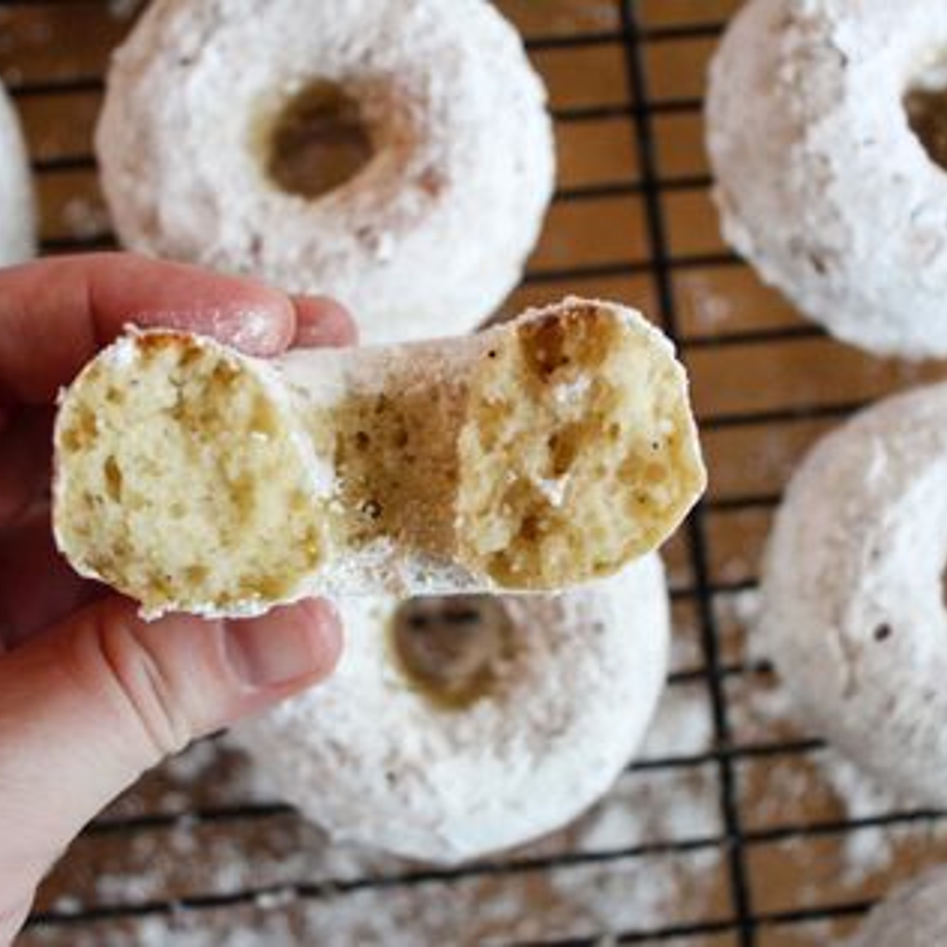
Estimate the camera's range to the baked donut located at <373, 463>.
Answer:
28.8cm
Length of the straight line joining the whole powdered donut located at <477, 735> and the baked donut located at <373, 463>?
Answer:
11.4cm
